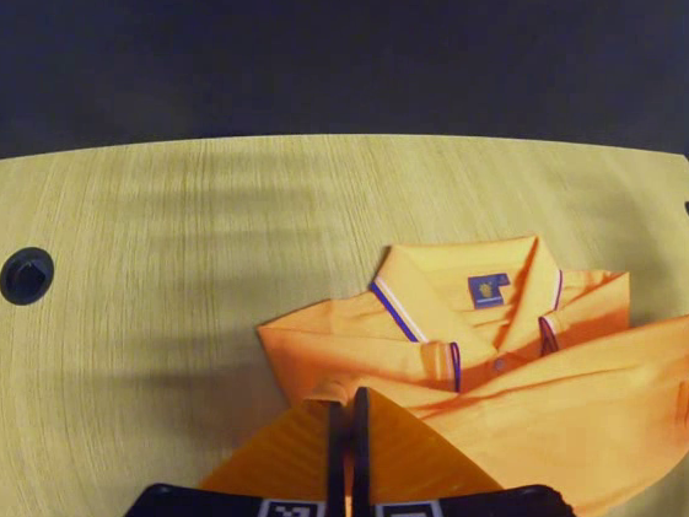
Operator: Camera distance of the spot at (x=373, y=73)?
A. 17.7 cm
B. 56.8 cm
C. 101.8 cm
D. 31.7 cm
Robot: D. 31.7 cm
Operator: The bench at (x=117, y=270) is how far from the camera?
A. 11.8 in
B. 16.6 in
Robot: A. 11.8 in
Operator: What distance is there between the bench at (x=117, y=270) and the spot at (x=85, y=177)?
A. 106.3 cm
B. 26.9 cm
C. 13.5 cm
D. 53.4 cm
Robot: C. 13.5 cm
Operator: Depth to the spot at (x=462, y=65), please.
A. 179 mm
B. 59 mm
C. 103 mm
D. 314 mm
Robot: D. 314 mm
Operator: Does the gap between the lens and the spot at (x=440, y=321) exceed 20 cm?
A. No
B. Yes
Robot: B. Yes
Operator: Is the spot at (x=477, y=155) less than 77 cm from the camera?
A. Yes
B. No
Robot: A. Yes
